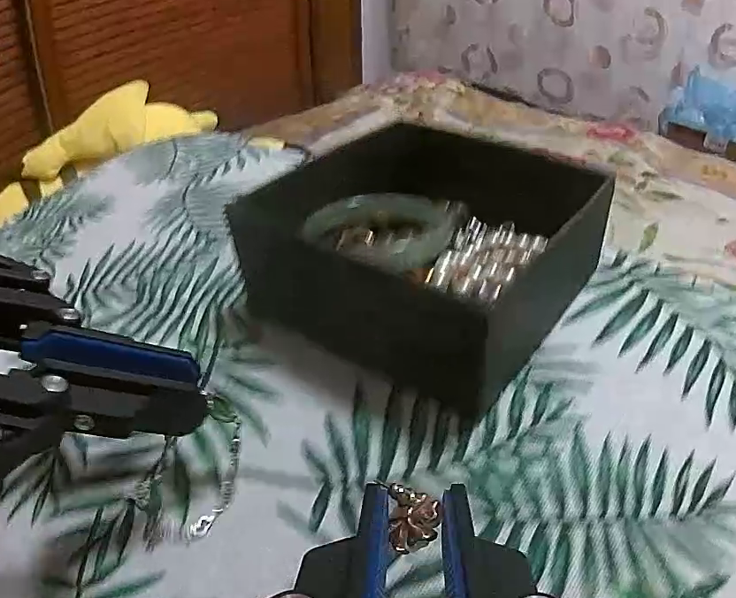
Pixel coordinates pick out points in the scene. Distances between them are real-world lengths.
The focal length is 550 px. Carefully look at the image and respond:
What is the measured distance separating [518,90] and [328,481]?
2.135 m

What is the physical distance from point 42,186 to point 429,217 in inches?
24.91

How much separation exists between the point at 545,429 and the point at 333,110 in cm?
120.3

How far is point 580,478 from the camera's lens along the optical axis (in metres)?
0.172

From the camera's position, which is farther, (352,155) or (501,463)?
(352,155)

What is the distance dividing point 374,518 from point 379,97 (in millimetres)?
1372

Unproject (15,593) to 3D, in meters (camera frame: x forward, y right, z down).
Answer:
(0.146, -0.132, 0.100)

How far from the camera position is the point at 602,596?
0.447ft

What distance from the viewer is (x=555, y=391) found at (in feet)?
0.674

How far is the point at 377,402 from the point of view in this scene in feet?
0.683

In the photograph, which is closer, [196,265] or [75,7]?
[196,265]

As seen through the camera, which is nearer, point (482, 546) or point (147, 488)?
point (482, 546)

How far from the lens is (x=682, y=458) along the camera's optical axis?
172mm

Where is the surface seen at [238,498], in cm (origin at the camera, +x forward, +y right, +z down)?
(17.8, -4.6, 6.8)

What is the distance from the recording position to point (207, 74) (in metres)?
1.137

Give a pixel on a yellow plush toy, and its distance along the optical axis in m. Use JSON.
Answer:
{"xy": [98, 135], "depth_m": 0.680}

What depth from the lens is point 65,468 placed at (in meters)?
0.192

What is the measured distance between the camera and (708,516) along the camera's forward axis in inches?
5.97
